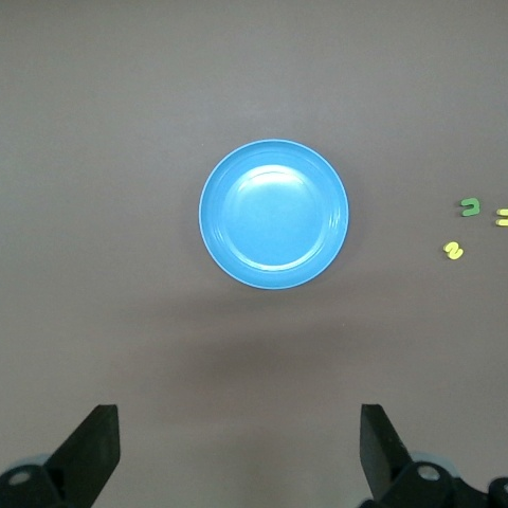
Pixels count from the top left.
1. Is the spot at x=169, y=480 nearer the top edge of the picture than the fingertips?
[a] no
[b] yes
a
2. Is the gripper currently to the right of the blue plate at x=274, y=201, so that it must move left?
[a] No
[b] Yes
a
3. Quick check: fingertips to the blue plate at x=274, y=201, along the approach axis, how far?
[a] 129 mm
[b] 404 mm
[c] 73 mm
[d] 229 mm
b
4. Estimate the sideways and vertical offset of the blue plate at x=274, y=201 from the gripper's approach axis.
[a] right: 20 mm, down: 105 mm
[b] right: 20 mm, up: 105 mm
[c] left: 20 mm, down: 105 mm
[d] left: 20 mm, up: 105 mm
b
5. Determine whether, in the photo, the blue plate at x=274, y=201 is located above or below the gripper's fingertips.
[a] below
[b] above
b
